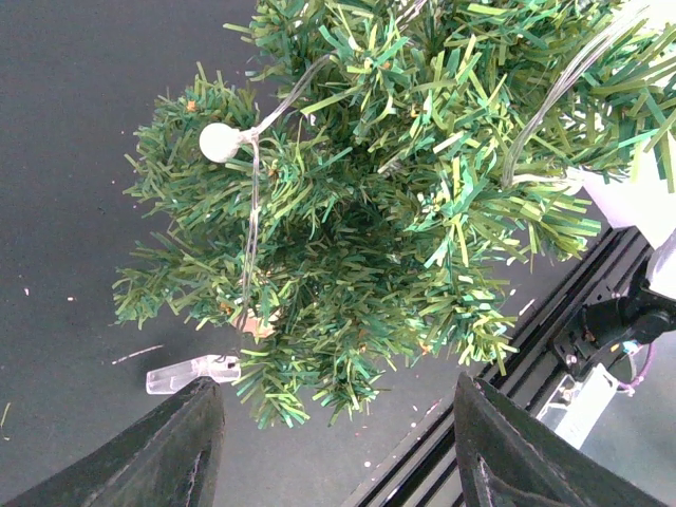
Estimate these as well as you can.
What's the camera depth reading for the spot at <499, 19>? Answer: 0.120m
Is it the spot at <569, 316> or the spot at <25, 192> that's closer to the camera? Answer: the spot at <25, 192>
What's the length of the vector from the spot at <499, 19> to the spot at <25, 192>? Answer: 0.411m
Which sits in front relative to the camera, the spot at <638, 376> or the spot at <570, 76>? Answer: the spot at <570, 76>
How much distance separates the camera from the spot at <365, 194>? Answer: 0.209m
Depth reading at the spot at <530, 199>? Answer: 0.168m
